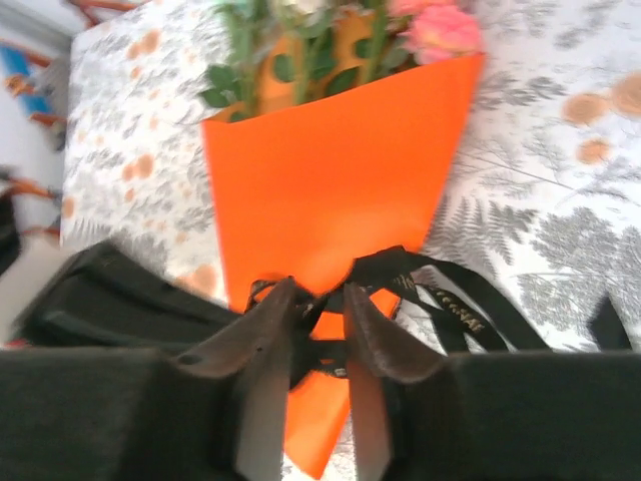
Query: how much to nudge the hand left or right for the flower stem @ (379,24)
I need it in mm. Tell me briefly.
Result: Best guess: 58 millimetres to the right.
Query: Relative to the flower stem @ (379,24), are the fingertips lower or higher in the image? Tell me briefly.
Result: In the image, the fingertips appear lower than the flower stem @ (379,24).
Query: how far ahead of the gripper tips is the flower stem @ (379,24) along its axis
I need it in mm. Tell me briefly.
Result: 343 millimetres forward.
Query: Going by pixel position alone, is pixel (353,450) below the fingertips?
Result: Yes.
